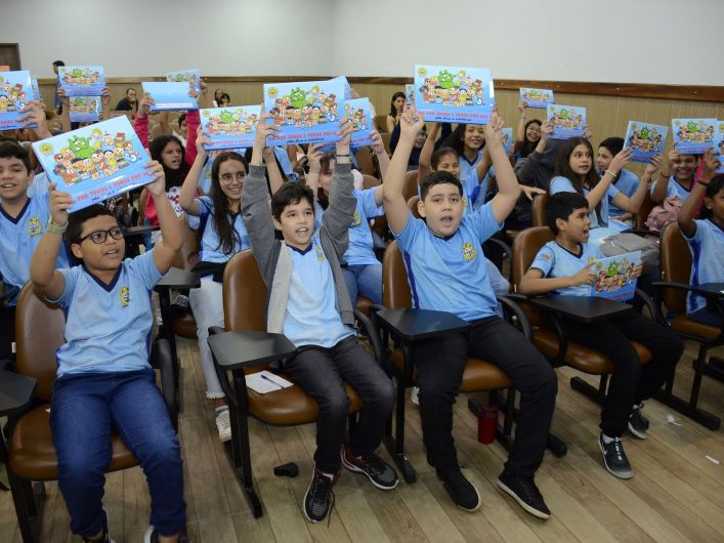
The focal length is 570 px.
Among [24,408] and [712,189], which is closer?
[24,408]

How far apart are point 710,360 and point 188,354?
3352 mm

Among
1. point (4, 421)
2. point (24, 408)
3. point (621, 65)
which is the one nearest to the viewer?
point (24, 408)

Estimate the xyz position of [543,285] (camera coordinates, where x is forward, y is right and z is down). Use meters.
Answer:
(2.66, 0.85, 0.06)

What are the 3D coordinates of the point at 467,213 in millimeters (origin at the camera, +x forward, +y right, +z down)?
(2880, 533, -293)

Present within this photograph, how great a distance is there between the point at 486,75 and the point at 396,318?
4.71ft

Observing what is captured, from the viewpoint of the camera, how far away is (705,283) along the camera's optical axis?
3.12m

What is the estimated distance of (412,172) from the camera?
4439 mm

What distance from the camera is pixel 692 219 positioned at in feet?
10.3

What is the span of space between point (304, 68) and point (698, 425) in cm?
1156

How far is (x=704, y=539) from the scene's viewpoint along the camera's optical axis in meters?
2.20

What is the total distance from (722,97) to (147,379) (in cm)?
481

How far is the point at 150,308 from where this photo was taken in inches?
88.4

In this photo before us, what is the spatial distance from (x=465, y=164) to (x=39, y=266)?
325 centimetres

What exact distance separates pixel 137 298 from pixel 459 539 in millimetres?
1546

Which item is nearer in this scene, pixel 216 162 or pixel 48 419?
pixel 48 419

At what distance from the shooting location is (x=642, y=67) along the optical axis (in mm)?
5265

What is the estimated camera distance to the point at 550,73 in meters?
6.33

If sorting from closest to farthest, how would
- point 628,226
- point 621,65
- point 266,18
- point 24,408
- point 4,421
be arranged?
1. point 24,408
2. point 4,421
3. point 628,226
4. point 621,65
5. point 266,18

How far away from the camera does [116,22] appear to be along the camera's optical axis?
11276mm

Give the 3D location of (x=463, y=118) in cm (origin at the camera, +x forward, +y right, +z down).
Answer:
(286, 51, -77)

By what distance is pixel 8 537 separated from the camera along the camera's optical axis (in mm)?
2133

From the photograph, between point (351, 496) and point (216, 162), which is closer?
point (351, 496)
